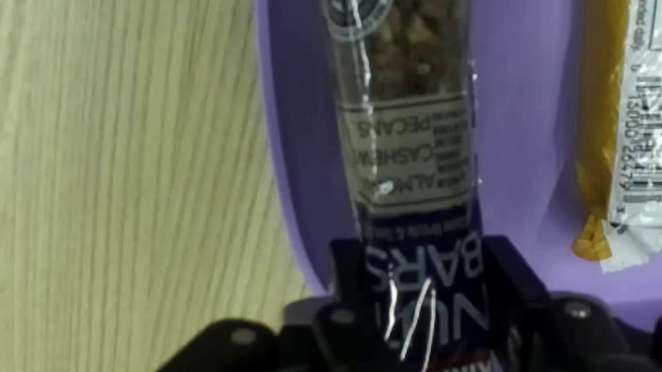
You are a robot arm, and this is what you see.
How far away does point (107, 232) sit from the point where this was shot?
Roughly 8.6 inches
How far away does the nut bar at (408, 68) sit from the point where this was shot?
Roughly 5.6 inches
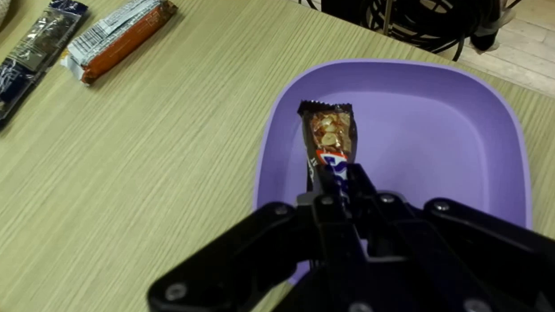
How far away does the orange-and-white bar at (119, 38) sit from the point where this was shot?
Roughly 12.6 inches
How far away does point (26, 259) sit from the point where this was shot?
Roughly 10.8 inches
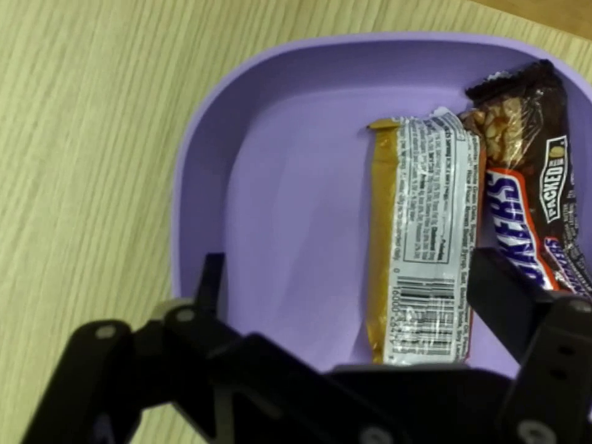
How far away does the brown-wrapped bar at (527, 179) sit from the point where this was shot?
Roughly 7.6 inches
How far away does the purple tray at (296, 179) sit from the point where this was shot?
Roughly 8.4 inches
